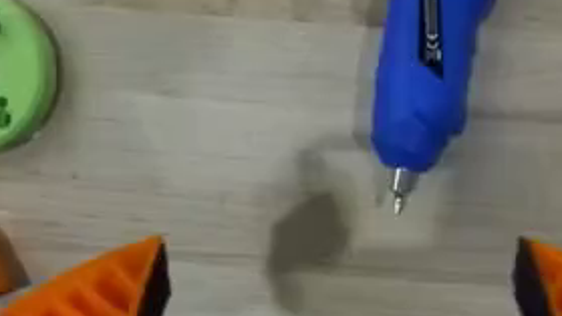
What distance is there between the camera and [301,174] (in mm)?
411

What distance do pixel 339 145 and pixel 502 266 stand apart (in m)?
0.113

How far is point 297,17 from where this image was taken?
414mm

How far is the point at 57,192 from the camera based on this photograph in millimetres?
424

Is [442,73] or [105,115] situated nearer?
[442,73]

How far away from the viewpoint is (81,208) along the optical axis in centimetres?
42.3

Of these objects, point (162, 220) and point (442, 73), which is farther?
point (162, 220)

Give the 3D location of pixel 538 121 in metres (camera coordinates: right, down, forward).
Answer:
(0.142, -0.020, 0.399)

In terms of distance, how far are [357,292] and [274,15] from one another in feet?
0.527

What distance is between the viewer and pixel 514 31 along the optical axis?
0.402m

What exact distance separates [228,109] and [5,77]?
0.386 feet

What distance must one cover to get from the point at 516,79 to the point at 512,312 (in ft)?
0.425

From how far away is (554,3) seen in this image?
0.400m

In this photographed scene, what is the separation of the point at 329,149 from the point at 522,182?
10.9cm

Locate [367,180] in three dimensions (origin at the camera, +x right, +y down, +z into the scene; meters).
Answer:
(0.048, 0.013, 0.408)

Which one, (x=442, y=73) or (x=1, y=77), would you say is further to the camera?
(x=1, y=77)

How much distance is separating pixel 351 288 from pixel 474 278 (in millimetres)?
69

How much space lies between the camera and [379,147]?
0.375m

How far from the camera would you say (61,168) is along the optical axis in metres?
0.424

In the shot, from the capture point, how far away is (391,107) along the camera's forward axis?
0.367 m

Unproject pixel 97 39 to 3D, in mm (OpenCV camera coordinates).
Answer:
(-100, -65, 424)
